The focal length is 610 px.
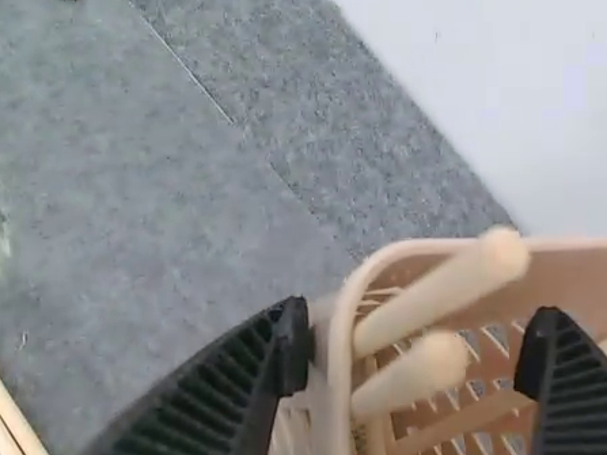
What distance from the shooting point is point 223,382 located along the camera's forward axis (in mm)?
104

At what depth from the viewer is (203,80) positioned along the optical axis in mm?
288

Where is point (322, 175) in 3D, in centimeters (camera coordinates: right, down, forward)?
(0.9, -2.5, 29.8)

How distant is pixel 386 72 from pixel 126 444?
0.278 metres

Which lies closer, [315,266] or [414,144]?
[315,266]

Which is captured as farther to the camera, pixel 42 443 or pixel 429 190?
pixel 429 190

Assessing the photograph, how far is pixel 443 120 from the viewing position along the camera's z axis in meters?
0.329

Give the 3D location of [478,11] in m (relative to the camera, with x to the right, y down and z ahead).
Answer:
(0.080, -0.099, 0.277)

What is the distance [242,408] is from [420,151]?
0.248m

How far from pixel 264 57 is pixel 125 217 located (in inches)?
4.23

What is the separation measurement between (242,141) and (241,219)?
0.038m

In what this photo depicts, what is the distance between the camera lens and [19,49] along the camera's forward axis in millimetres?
259

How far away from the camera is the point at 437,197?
1.058 feet

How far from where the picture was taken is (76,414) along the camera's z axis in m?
0.229

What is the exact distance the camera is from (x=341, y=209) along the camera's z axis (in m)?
0.297

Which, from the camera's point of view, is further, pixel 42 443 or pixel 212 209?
pixel 212 209

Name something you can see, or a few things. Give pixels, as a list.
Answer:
- basket (591, 253)

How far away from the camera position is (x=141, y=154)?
0.267m
